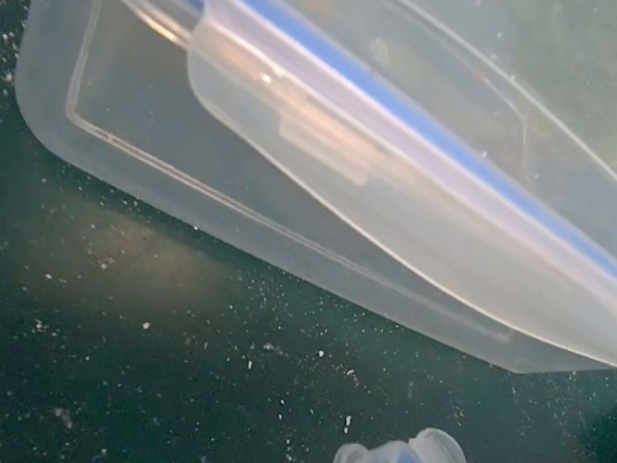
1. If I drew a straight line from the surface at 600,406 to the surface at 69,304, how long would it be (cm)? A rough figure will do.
around 25 centimetres
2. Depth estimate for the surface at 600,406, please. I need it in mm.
around 271 millimetres
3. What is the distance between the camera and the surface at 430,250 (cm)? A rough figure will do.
around 13 centimetres
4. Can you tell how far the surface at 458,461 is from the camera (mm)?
around 206 millimetres
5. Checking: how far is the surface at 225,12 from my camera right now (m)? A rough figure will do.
around 0.09 metres
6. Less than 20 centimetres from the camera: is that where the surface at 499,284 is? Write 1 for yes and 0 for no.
1
